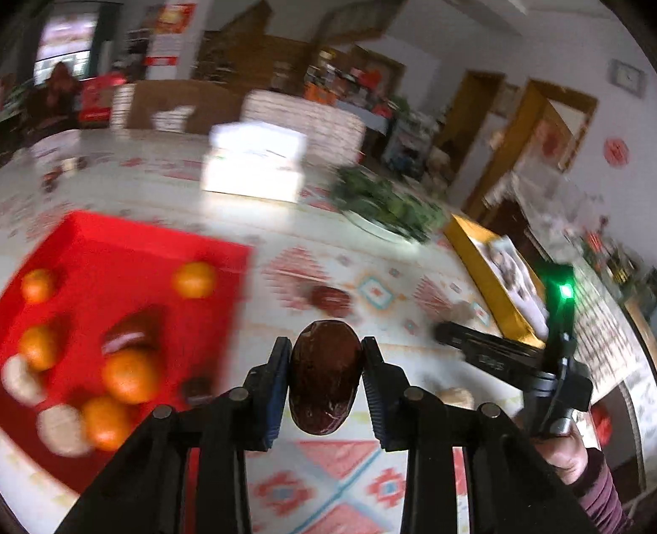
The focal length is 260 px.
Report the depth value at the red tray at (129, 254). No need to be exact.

Roughly 8 in.

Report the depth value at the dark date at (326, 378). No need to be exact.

Roughly 4 in.

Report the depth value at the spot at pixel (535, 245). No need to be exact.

Roughly 46 in.

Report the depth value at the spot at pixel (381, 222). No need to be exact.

Roughly 15 in.

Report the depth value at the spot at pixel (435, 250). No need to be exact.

Roughly 17 in.

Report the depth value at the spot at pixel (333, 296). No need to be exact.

Roughly 9 in.

